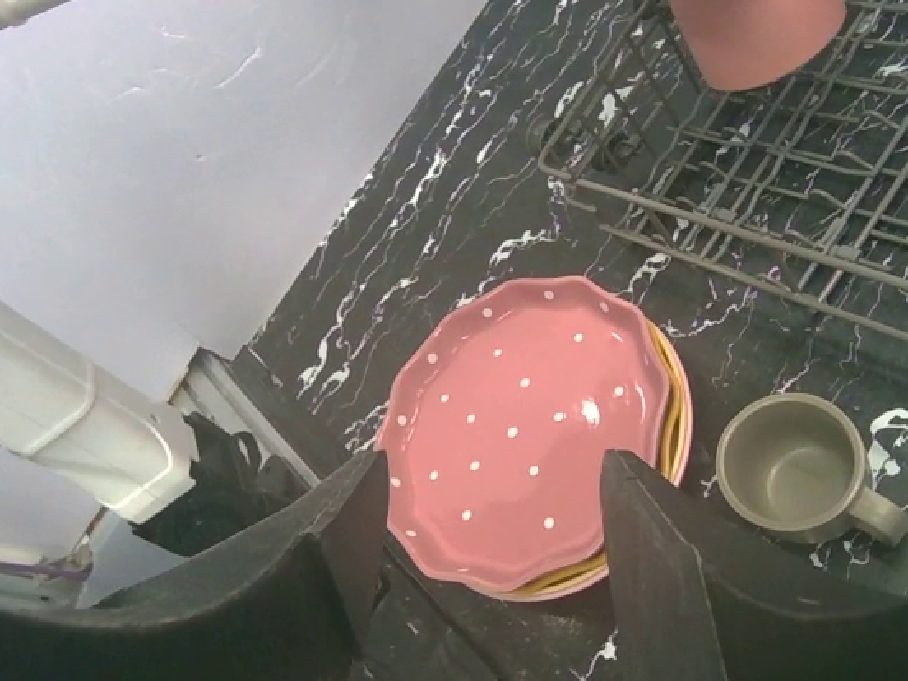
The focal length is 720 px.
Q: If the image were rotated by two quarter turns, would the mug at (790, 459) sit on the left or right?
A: Left
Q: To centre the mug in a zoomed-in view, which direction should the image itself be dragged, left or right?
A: Left
